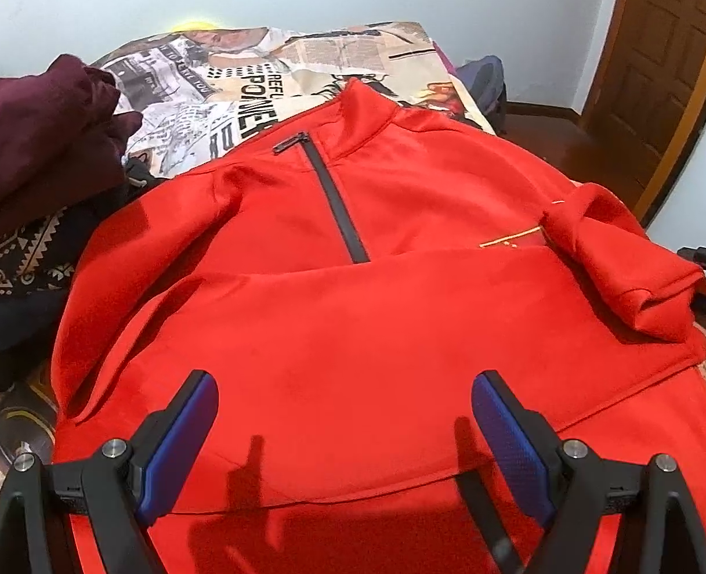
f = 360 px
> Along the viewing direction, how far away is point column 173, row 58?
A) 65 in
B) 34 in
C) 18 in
C
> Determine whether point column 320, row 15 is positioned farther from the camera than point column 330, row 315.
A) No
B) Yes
B
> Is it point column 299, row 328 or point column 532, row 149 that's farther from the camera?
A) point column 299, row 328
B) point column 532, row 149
B
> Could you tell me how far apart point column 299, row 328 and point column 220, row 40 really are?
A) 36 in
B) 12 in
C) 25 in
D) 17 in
C
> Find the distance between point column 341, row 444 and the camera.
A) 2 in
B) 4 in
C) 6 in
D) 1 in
C
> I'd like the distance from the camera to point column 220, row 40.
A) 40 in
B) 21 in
B
